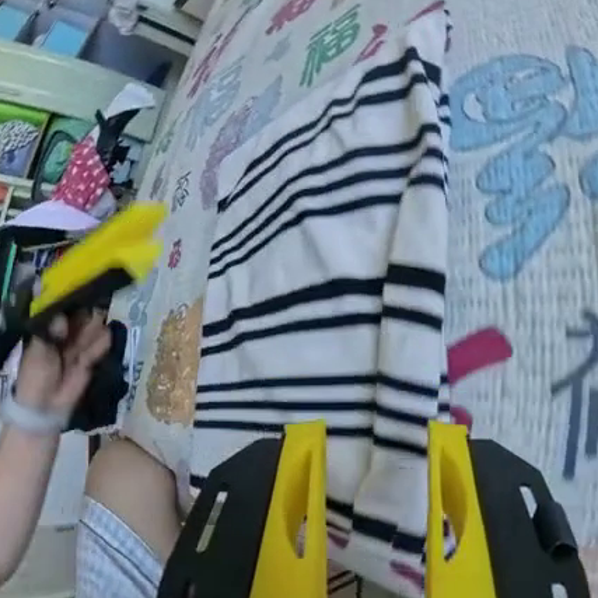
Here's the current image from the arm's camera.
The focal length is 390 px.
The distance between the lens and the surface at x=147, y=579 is 402 mm.
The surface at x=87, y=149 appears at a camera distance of 1196 mm.
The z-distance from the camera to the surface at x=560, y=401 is 160 mm.
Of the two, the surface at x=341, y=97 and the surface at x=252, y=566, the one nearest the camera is the surface at x=252, y=566.
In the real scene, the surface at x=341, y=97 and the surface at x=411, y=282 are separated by 230 mm, point to point.
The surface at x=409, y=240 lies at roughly 236 mm from the camera.
